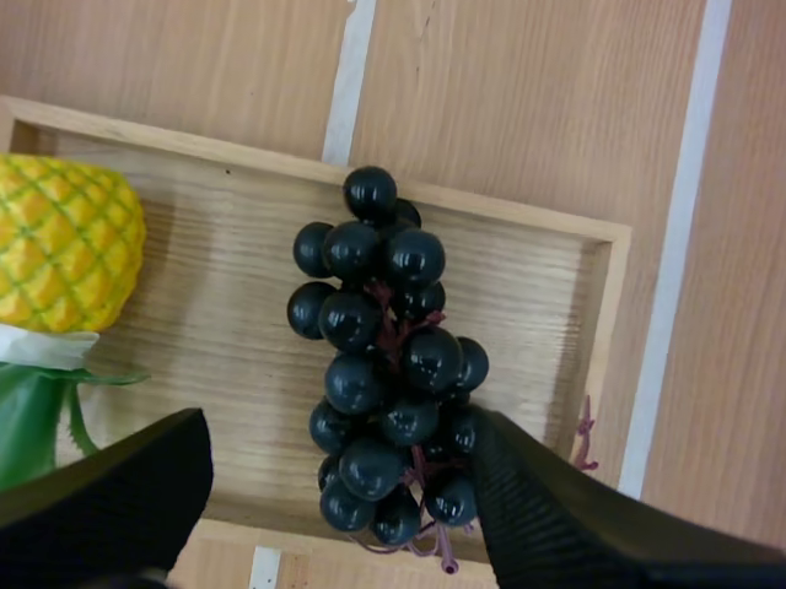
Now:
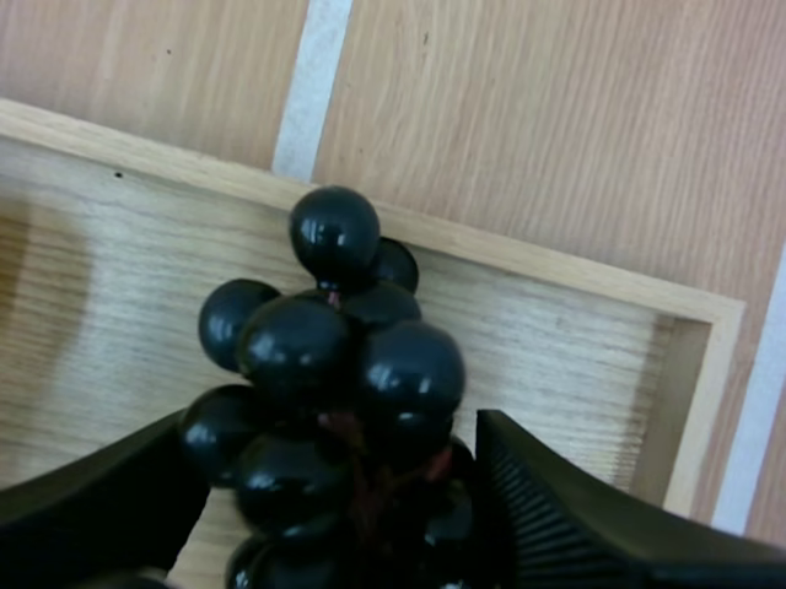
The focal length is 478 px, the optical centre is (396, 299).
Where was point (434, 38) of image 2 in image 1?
[422, 70]
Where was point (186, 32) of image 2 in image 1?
[262, 79]
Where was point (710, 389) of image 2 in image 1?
[615, 285]
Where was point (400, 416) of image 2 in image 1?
[410, 277]
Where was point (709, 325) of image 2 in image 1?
[610, 243]
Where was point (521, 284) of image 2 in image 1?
[488, 226]
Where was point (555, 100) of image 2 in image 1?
[506, 104]
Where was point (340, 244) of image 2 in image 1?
[374, 199]
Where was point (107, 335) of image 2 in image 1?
[224, 274]
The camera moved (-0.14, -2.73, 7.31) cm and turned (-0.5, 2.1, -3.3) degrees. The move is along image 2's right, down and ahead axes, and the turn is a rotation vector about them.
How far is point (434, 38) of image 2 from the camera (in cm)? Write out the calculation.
Same point in image 1: (422, 70)
Lens distortion: small
Without the rotation = (422, 70) rotated by (0.5, -2.1, 3.3) degrees = (418, 67)
Disparity in y = 67 - 38 = 29 px
Pixels from centre = 67 - 299 = -232 px
Depth = (focal length * move down - pixels from centre * move ahead) / disparity = (478 * (-2.73) - (-232) * 7.31) / 29 = (-1304.94 - (-1695.92)) / 29 = 390.98 / 29 = 13.5 cm
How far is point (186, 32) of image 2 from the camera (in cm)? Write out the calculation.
Same point in image 1: (262, 79)
Lens distortion: small
Without the rotation = (262, 79) rotated by (0.5, -2.1, 3.3) degrees = (256, 64)
Disparity in x = 256 - 186 = 70 px
Pixels from centre = 256 - 396 = -140 px
Depth = (focal length * move right - pixels from centre * move ahead) / disparity = (478 * (-0.14) - (-140) * 7.31) / 70 = (-66.92 - (-1023.4)) / 70 = 956.48 / 70 = 13.7 cm
